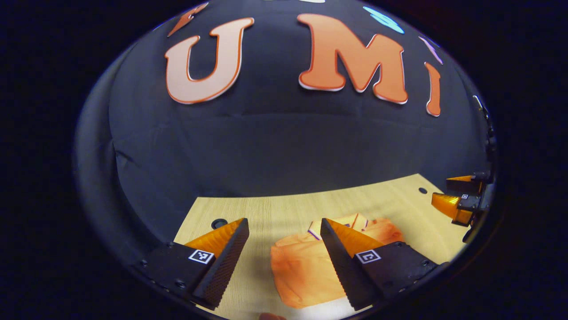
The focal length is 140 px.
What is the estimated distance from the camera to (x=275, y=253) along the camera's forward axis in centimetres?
28.7

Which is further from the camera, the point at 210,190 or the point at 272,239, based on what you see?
the point at 210,190

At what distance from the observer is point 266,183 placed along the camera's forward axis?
1.528 ft

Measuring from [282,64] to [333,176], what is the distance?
1.407ft

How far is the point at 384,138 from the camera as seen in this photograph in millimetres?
423

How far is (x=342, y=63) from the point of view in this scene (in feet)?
0.89

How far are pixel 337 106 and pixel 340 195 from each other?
357 millimetres

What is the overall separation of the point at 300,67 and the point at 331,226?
14.81 inches

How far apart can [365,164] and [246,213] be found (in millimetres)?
464

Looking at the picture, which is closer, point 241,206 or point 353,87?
point 353,87

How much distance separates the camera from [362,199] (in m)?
0.46

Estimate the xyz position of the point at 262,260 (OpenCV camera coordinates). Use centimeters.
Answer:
(-5.2, 26.7, 26.5)

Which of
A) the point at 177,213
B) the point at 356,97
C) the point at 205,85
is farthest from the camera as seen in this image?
the point at 177,213

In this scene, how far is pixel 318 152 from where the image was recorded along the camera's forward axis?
16.52 inches

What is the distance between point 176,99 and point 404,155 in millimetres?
888

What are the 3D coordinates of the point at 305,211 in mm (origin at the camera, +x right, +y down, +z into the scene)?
(70, 177, 436)

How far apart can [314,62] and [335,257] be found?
0.42 metres

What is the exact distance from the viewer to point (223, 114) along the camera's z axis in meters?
0.32

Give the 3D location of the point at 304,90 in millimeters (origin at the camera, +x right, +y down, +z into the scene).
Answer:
(52, -210, 314)

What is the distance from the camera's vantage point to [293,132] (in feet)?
1.23

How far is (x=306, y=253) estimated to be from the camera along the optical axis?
27.8 cm

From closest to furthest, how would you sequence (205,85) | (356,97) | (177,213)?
(205,85)
(356,97)
(177,213)
